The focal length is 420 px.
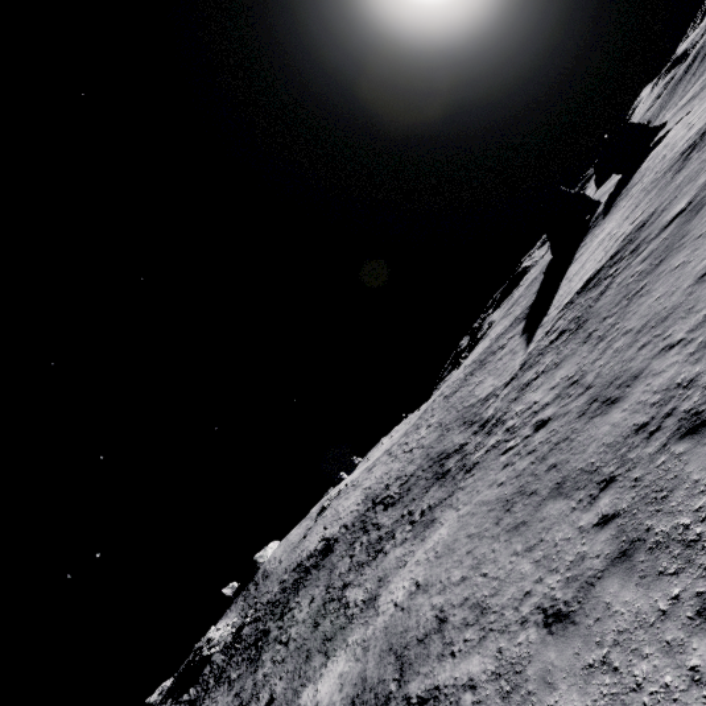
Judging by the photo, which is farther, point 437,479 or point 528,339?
point 528,339

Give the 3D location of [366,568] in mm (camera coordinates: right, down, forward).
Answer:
(872, 13304, 25954)

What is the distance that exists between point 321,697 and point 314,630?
893cm

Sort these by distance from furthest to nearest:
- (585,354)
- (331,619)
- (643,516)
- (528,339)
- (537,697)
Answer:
(528,339) > (331,619) > (585,354) > (643,516) > (537,697)

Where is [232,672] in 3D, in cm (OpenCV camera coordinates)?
(-1085, 2915, 3851)

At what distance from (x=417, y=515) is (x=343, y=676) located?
9258 mm

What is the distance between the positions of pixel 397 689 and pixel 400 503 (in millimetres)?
19042

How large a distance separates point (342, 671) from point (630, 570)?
1528cm

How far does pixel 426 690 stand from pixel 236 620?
5130 centimetres

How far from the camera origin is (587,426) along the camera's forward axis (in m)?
11.2

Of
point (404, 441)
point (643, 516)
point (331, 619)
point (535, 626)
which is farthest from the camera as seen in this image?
point (404, 441)

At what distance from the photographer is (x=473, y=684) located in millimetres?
8012

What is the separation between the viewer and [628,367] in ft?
37.0

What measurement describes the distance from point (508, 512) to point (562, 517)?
3.19m

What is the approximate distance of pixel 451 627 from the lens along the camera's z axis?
10.6 meters

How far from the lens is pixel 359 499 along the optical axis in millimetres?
44711

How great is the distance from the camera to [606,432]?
1004 cm

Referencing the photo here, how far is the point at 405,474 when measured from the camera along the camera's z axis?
34.4m

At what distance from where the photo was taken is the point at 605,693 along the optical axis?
518 cm

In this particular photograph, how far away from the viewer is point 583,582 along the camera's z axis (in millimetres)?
7058

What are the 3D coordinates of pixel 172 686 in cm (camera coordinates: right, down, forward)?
(-2237, 4161, 5272)

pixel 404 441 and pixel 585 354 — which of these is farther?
pixel 404 441
